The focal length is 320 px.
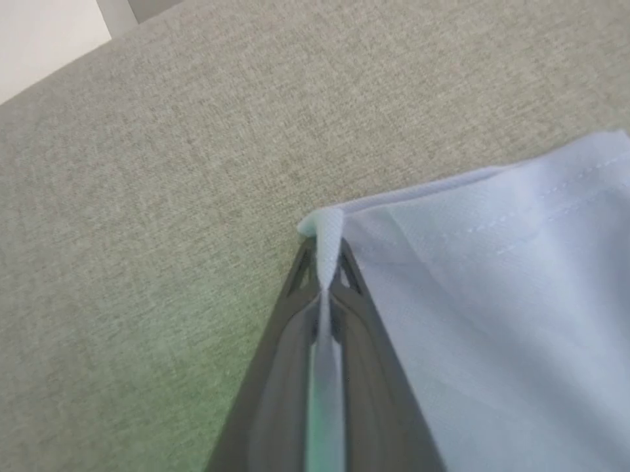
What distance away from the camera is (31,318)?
3.80 inches

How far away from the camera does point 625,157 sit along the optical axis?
0.299 ft

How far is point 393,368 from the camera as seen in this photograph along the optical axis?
0.06 meters

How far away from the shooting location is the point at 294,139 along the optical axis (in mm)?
98

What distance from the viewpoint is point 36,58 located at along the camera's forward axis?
35.1 centimetres

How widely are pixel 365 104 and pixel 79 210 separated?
0.10 meters

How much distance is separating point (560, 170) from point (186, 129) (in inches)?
4.58

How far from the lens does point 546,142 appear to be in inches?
3.69

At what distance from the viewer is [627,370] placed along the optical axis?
0.09m

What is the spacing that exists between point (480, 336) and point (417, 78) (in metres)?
0.08

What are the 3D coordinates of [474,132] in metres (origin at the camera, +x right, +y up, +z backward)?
(0.048, 0.031, -0.095)

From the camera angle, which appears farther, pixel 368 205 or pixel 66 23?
pixel 66 23

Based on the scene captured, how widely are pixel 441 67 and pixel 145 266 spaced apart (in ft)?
0.36

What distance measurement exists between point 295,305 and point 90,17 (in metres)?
0.47

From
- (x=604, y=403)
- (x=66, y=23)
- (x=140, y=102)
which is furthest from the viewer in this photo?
(x=66, y=23)

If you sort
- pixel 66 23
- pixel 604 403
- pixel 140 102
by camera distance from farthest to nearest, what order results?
pixel 66 23 → pixel 140 102 → pixel 604 403

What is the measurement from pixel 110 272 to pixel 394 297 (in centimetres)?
8.6

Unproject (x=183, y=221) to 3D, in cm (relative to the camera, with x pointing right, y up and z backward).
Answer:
(-4.0, 0.4, -9.7)

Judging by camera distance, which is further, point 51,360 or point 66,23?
point 66,23

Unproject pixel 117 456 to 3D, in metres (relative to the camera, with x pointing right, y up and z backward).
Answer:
(-0.056, -0.063, -0.090)

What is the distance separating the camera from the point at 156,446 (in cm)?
8.9

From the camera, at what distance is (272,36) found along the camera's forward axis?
0.10m
